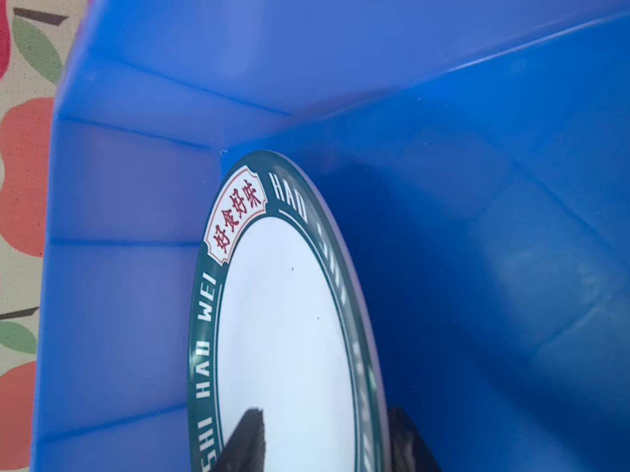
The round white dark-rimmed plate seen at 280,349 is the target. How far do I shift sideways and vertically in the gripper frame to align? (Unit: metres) Left by 0.016 metres and down by 0.035 metres.
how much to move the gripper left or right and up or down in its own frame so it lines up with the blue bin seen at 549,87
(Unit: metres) Right by 0.062 metres and up by 0.072 metres.
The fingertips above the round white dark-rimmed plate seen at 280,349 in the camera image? No.
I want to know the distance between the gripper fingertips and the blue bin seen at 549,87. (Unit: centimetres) 10.3 centimetres.
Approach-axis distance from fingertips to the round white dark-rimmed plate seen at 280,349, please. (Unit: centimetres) 5.9 centimetres.
